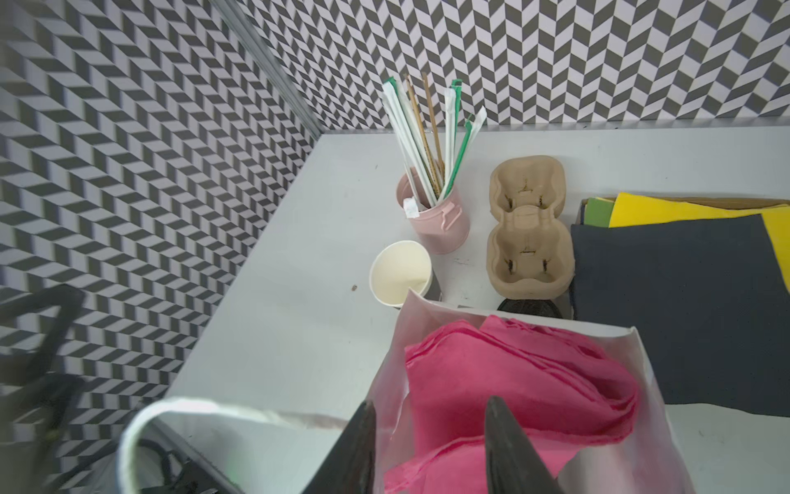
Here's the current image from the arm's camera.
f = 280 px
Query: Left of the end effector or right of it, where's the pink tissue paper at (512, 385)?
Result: Right
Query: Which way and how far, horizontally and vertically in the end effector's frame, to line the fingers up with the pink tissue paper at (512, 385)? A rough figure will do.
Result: 46 mm to the right, 23 mm down
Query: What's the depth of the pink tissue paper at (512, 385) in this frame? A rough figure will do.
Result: 133 mm
